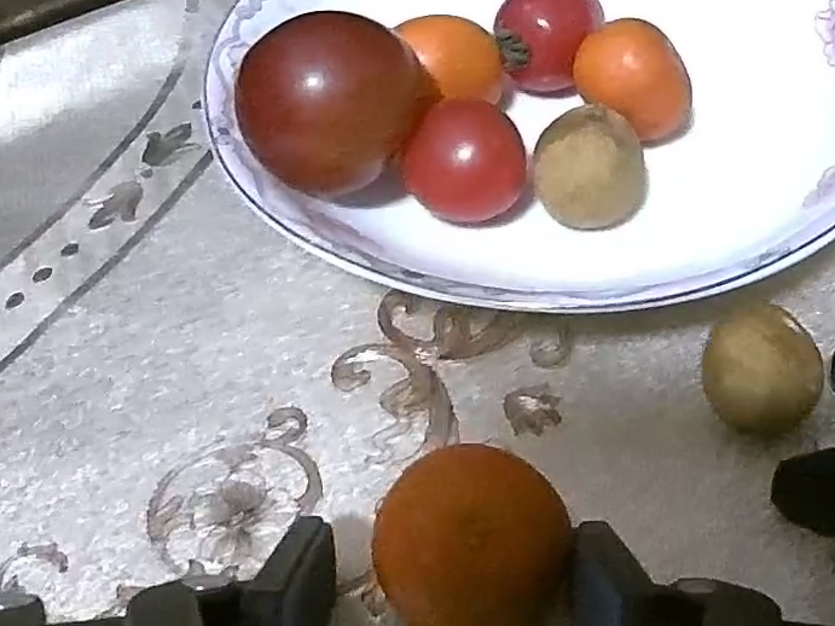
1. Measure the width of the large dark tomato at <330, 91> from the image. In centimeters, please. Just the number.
4
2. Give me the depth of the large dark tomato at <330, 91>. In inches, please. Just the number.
7
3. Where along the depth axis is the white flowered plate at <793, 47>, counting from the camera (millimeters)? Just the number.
230
